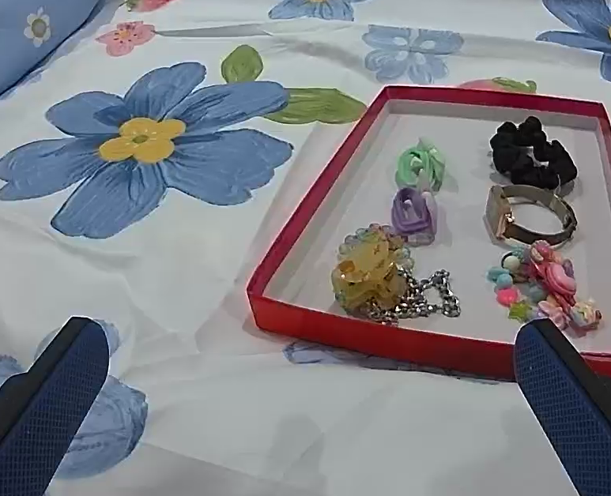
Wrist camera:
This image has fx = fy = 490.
- closer one? the spot at (x=474, y=87) / the spot at (x=561, y=176)
- the spot at (x=561, y=176)
- What's the distance from my viewpoint to the spot at (x=419, y=219), in cm?
- 30.8 centimetres
- How far off is the spot at (x=246, y=422) from whoever took this picture, in cm?
- 18.0 centimetres
